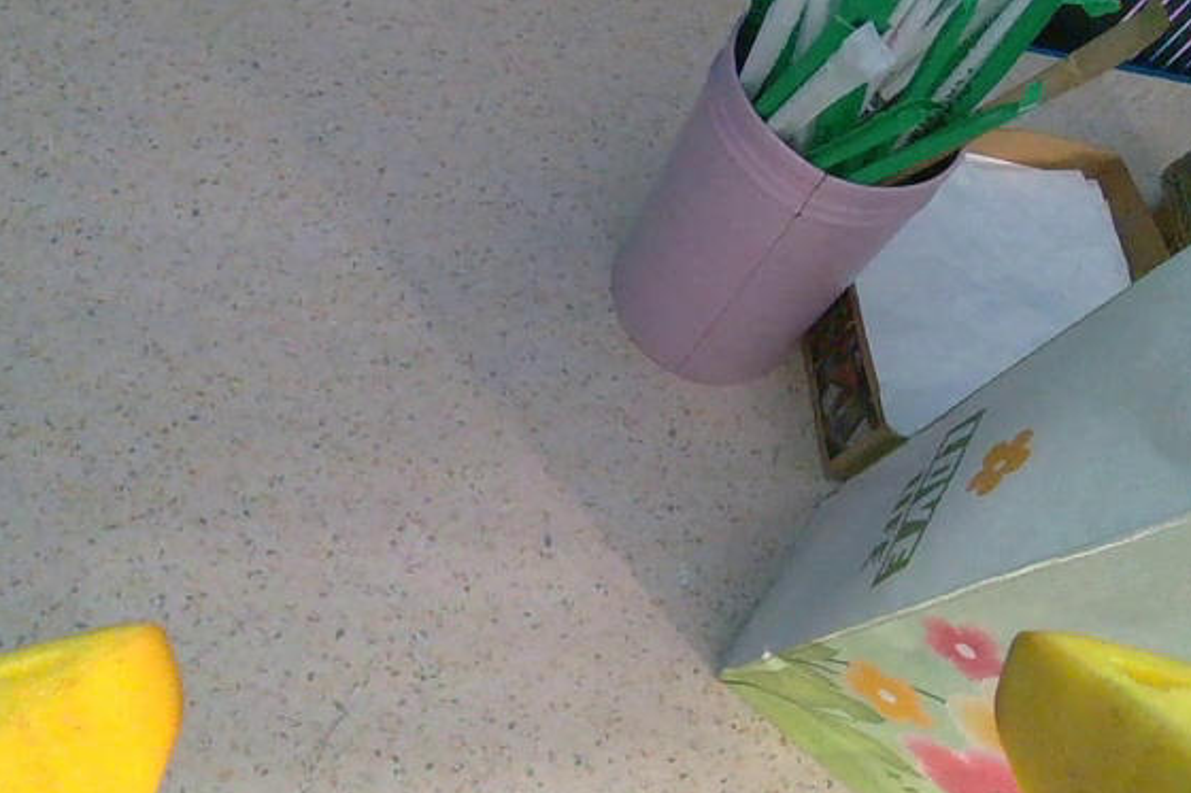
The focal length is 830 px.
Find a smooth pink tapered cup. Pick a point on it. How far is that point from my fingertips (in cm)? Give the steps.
Where the fingertips would meet: pixel (585, 674), depth ≈ 9.3 cm
Smooth pink tapered cup: pixel (747, 243), depth ≈ 33.5 cm
Ahead = object depth − fingertip depth = 33.5 − 9.3 = 24.2 cm
Right of the fingertips ≈ 6.9 cm
Down from the fingertips ≈ -8.6 cm
Straight-line distance = √(ahead² + right² + down²) = √(24.2² + 6.9² + (-8.6)²) = 26.6 cm
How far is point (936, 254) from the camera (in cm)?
46.6
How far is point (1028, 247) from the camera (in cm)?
48.5
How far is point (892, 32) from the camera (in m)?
0.310
